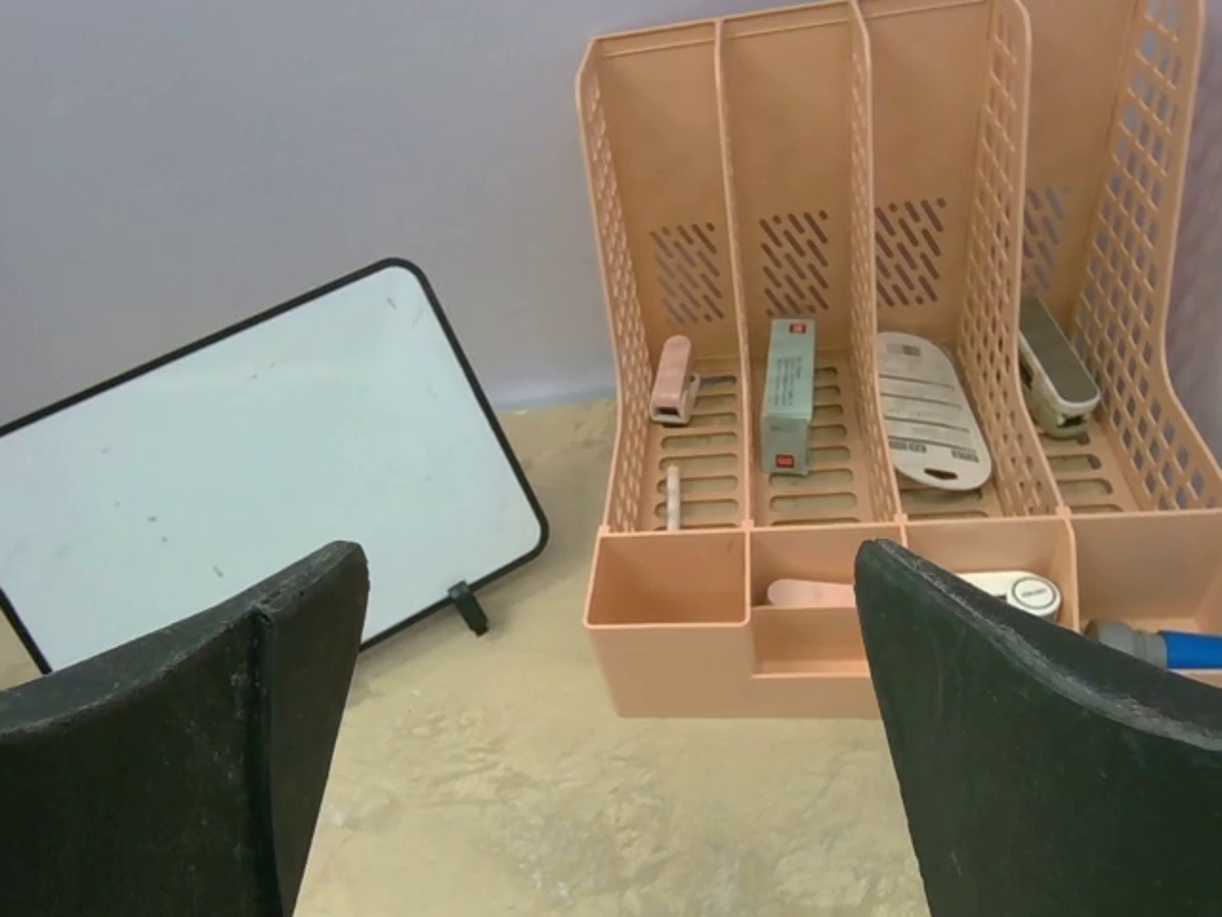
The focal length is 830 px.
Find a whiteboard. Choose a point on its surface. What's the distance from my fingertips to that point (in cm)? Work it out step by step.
Where the fingertips would meet: pixel (609, 557), depth ~ 15.0 cm
Whiteboard: pixel (296, 438), depth ~ 49.7 cm
Ahead = object depth - fingertip depth = 49.7 - 15.0 = 34.7 cm
Right of the fingertips ~ -19.2 cm
Down from the fingertips ~ -3.6 cm
Straight-line distance = sqrt(ahead**2 + right**2 + down**2) = sqrt(34.7**2 + (-19.2)**2 + (-3.6)**2) = 39.8 cm
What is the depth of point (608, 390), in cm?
71.2
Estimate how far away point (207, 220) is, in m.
0.62
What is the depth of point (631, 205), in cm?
58.8
